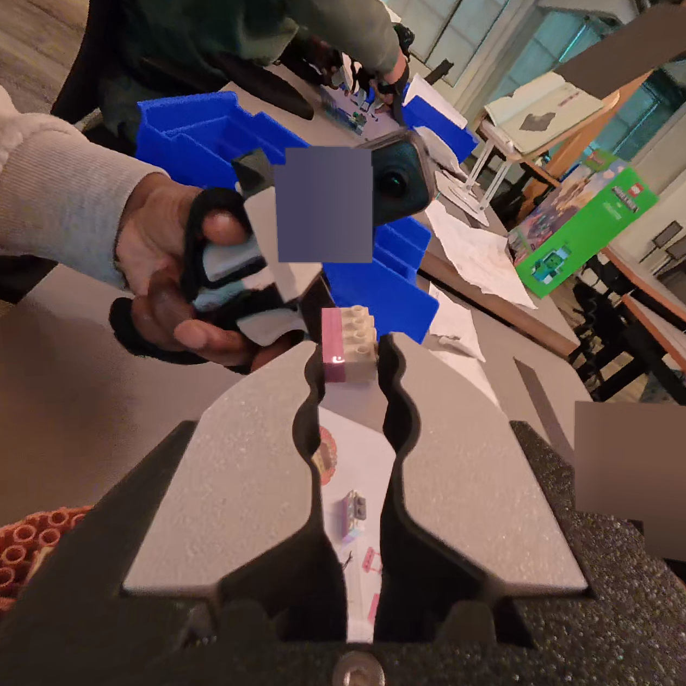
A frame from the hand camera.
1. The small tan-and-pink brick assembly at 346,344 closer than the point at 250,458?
No
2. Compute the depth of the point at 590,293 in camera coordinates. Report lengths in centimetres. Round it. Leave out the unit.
283
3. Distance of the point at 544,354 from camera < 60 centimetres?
No
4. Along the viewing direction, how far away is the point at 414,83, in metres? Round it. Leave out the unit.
1.54
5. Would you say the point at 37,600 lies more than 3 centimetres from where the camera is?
Yes
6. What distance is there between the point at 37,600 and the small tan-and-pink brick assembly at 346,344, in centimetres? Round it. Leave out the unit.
9
